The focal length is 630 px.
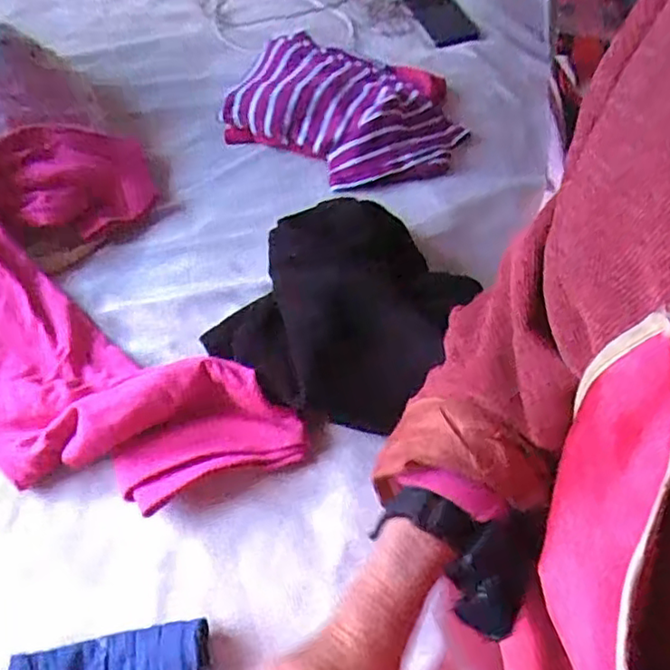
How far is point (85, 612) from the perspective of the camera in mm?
522

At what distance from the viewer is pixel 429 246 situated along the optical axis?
747mm

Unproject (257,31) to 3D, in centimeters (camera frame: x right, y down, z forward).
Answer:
(-13.0, -50.9, 105.9)

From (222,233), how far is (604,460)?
24.38 inches

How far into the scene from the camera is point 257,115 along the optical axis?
853 millimetres

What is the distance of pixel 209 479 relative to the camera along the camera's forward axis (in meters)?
0.546

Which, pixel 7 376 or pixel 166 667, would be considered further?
pixel 7 376

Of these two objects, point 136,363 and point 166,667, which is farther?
point 136,363

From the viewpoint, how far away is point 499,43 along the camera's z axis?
1.124 meters

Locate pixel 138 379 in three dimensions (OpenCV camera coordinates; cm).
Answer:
(-17.9, 4.1, 57.4)

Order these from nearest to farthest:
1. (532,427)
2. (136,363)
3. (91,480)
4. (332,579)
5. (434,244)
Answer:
(532,427) → (332,579) → (91,480) → (136,363) → (434,244)

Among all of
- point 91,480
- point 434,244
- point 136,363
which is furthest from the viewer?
point 434,244

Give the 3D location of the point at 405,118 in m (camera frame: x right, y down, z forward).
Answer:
(0.095, -0.295, 0.860)

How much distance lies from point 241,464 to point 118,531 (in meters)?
0.120

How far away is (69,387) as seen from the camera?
0.590 metres

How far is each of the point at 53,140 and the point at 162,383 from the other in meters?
0.378

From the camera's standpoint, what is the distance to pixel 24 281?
68.8 centimetres

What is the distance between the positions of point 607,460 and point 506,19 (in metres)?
1.153

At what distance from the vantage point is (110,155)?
2.590 feet

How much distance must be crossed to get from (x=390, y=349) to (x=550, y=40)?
811 mm

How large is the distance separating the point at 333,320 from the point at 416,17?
0.800 meters

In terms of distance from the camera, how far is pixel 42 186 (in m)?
0.725

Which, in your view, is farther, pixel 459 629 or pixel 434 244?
pixel 434 244
